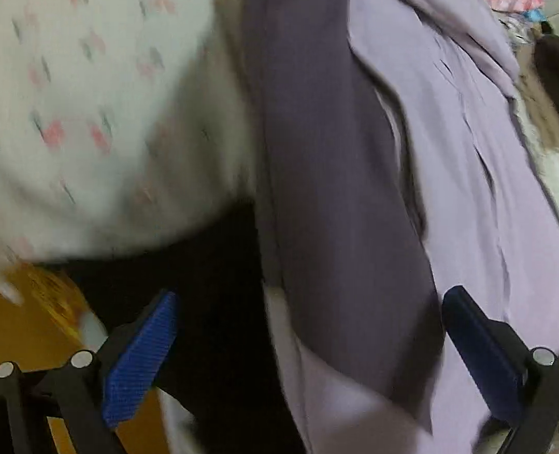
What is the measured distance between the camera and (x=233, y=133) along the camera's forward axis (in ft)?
0.567

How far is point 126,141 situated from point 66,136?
1.31 inches

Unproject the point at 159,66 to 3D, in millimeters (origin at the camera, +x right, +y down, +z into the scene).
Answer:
(-64, -81, 142)

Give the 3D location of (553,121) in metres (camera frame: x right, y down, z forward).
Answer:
(0.687, -0.254, 0.553)

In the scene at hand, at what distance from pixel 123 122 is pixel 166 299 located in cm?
9.2

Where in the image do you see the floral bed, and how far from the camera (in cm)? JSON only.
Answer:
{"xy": [66, 74], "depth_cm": 11.9}

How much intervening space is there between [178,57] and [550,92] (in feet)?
2.766

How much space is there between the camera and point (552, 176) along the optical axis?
606 millimetres

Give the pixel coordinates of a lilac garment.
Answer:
[460,146]

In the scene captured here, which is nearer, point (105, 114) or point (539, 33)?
point (105, 114)

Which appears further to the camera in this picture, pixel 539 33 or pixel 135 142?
pixel 539 33

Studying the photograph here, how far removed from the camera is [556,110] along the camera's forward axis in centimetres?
53.3

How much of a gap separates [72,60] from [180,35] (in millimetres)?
62

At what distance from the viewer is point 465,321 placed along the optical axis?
95 mm

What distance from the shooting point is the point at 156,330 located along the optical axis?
10.0 centimetres

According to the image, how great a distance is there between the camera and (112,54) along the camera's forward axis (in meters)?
0.129

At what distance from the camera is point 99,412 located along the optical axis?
0.055 m

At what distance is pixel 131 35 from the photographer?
132mm

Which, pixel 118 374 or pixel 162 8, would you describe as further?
pixel 162 8
